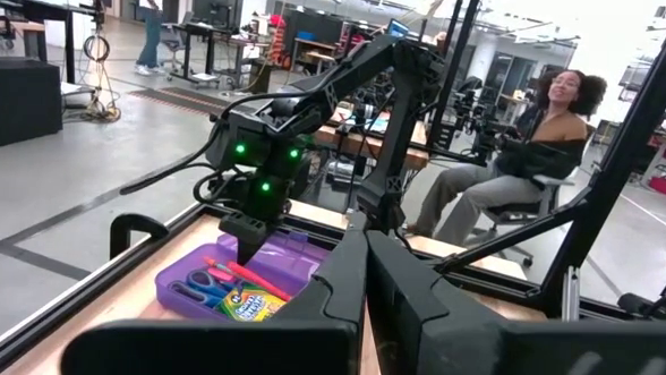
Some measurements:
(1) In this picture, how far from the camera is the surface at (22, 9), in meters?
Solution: Around 3.375 m.
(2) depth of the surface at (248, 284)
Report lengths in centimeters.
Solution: Close to 57.0 cm.
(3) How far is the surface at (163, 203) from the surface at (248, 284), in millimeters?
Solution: roughly 2193 mm
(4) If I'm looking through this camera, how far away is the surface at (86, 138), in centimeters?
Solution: 321.3 cm, roughly.
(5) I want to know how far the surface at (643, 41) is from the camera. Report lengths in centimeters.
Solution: The camera is 413.9 cm from the surface at (643, 41).
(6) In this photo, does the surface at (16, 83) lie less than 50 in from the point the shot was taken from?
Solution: No.
